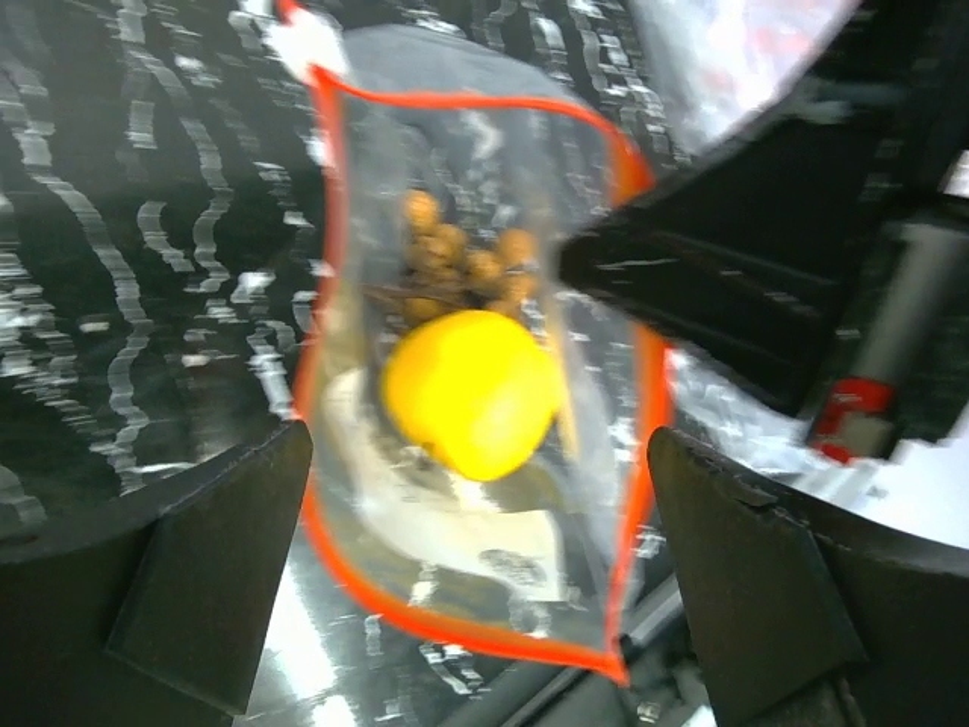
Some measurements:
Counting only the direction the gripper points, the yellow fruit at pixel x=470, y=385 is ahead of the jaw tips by 0.08 meters.
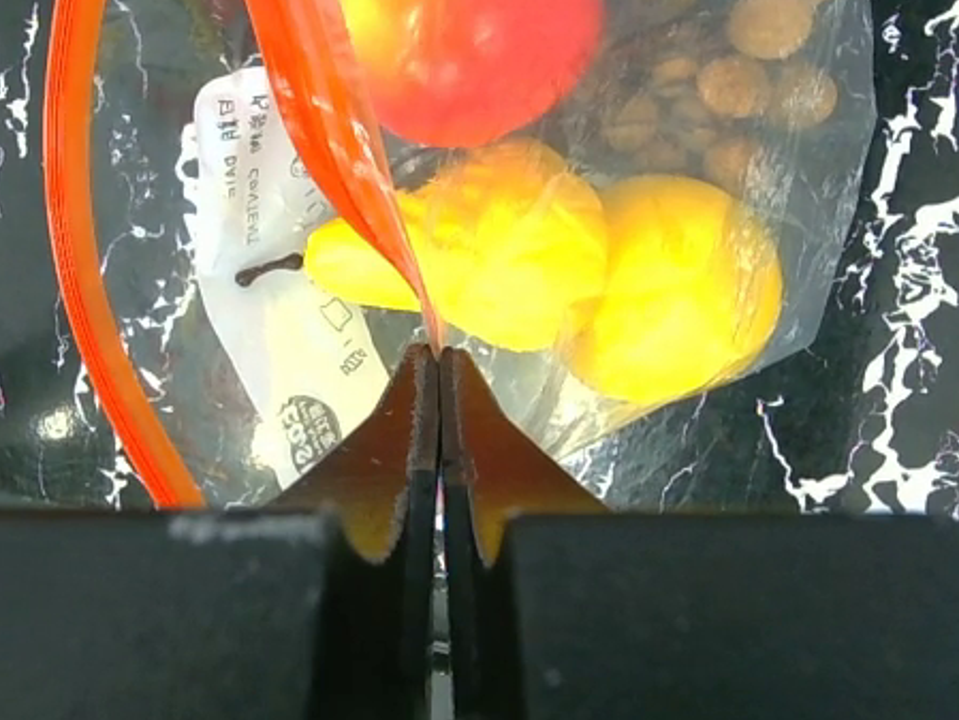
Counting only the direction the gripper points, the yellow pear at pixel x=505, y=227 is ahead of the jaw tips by 0.09 meters.
